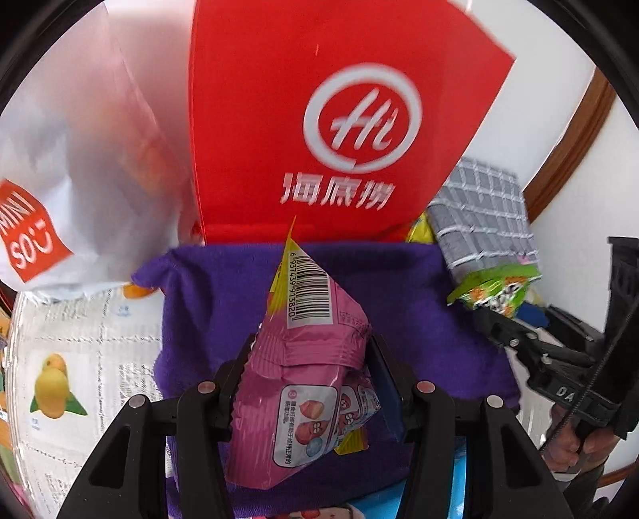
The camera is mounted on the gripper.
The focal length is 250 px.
Query: what is distance of the pink snack packet at pixel [308, 359] to the camera
A rough figure will do. Answer in a sentence.
Result: The distance from the camera to the pink snack packet at pixel [308, 359] comes out to 0.08 m.
Query: Which one is less deep in the scene, point [151, 253] or point [407, 203]? Answer in a sentence.
Result: In the comparison between point [151, 253] and point [407, 203], the closer to the camera is point [151, 253].
Query: Estimate depth: point [467, 123]. A rough figure will do. Answer in a sentence.
Result: The camera is separated from point [467, 123] by 0.14 m.
Query: What is the Euclidean distance between point [360, 401] and the pink snack packet at pixel [308, 359]? A rough figure will do. Answer in a sentence.
Result: The Euclidean distance from point [360, 401] to the pink snack packet at pixel [308, 359] measures 0.04 m.
